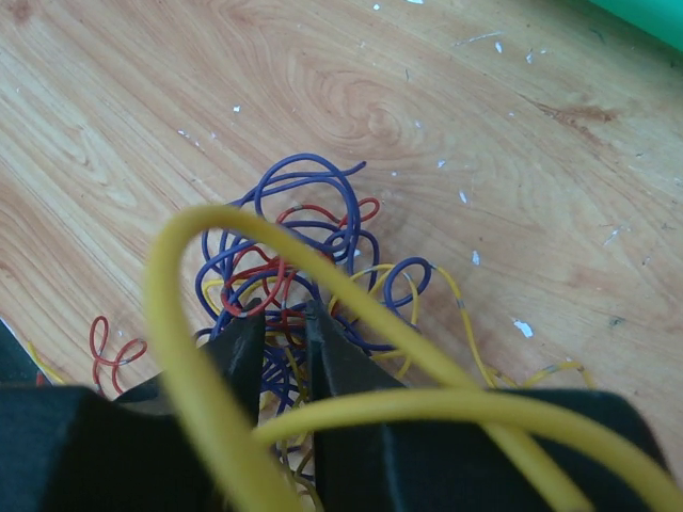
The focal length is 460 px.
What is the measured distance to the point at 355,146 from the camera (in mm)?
170

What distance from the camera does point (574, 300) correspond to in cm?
14.7

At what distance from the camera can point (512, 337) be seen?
14.9 cm

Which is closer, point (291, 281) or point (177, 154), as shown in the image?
point (291, 281)

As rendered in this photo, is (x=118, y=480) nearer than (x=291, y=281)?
Yes

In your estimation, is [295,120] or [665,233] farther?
[295,120]

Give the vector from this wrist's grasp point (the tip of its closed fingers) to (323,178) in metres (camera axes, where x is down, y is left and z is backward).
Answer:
(-0.046, -0.011, -0.016)

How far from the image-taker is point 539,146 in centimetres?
15.6

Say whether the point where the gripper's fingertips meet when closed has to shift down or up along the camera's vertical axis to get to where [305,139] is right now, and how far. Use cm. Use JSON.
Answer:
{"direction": "up", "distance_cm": 6.3}

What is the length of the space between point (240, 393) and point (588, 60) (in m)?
0.152

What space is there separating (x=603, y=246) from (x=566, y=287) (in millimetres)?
17

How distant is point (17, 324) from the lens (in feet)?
0.633

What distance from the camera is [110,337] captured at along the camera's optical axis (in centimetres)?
18.1

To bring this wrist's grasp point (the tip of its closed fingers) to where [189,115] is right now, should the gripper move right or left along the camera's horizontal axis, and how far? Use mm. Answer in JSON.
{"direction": "left", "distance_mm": 46}

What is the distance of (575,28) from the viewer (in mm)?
159

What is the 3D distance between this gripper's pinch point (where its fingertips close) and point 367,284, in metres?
0.031

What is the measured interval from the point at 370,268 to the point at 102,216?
0.119 m

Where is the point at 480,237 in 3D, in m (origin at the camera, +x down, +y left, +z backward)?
(-0.006, -0.046, -0.155)

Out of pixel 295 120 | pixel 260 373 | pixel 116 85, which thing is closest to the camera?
pixel 260 373

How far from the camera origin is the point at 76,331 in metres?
0.185

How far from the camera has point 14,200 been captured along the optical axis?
0.667 feet

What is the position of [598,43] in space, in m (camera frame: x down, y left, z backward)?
(-0.070, -0.084, -0.156)

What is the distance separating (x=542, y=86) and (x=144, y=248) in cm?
16.0

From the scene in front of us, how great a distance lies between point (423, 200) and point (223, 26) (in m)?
0.115

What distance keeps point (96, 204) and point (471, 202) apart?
0.507 ft

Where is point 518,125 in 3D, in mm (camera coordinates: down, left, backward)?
(-44, -59, -158)

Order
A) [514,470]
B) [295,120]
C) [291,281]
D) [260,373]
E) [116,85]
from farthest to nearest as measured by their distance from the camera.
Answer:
[116,85] > [295,120] > [291,281] > [260,373] > [514,470]
